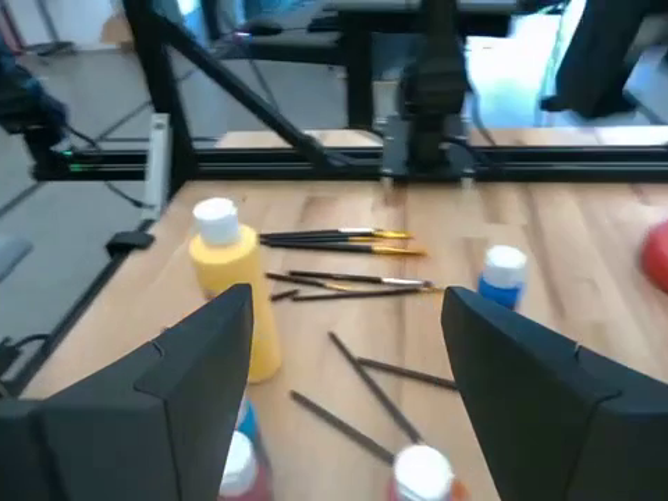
Q1. If the photo were flipped vertically, which side would the blue bottle at (503, 277) be on, right or left?
A1. Right.

Q2. A crop window starts centred on the image; to move it farther from the yellow bottle at (224, 248), should it slide left or right?
A2. Right.

Q3. From this camera angle, which side of the yellow bottle at (224, 248) should you search to find the white cap at (422, 468): right or left?
A3. Right.

Q4. Calling sorted(objects, key=lambda o: o.y) on pixel coordinates with y pointing down, which is first, the white cap at (422, 468) or the yellow bottle at (224, 248)?
A4. The yellow bottle.

